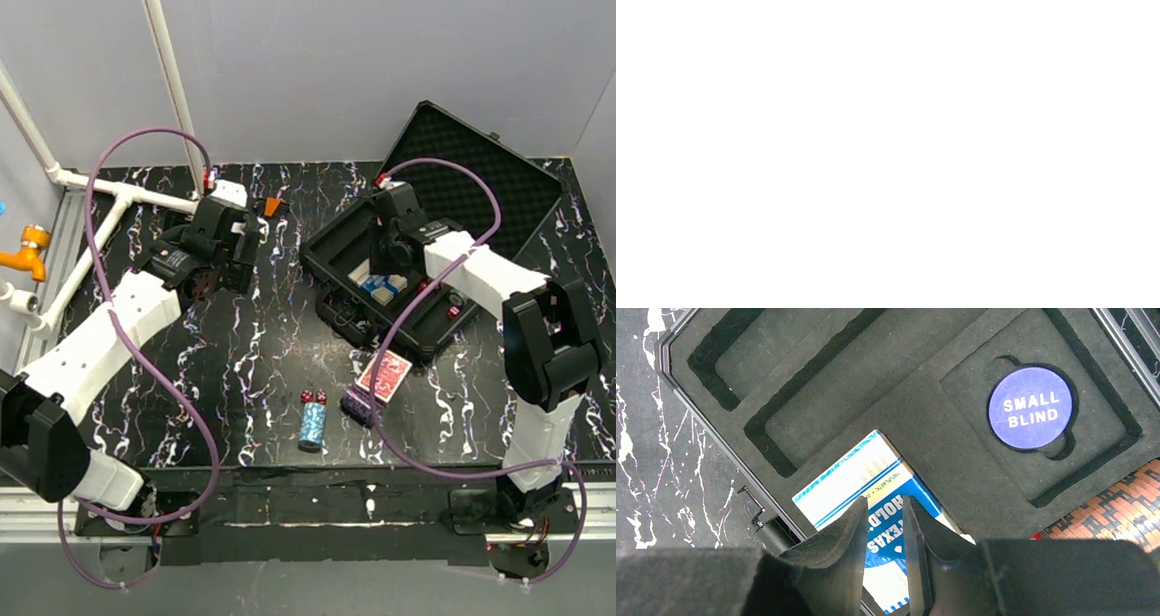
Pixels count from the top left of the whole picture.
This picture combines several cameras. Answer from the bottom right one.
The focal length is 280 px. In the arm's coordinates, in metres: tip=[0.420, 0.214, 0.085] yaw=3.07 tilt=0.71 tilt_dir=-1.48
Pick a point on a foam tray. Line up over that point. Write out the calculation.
Foam tray: pixel (904, 404)
Where the gripper would land: (885, 498)
Gap right in the image ≈ 0.009 m
Gap up in the image ≈ 0.050 m
Image right, in the arm's axes = (cos(yaw), sin(yaw)) = (cos(3.07), sin(3.07)) = (-0.997, 0.072)
Image up, in the arm's axes = (-sin(yaw), cos(yaw)) = (-0.072, -0.997)
Move = gap right * image right + gap up * image up = 0.009 * (-0.997, 0.072) + 0.050 * (-0.072, -0.997) = (-0.013, -0.049) m
Target = tip + move = (0.420, 0.214) + (-0.013, -0.049) = (0.407, 0.165) m
Distance to move = sqrt((-0.013)^2 + (-0.049)^2) = 0.051 m
Lined up before the move (within 0.02 m)? 0.051 >= 0.02, so no
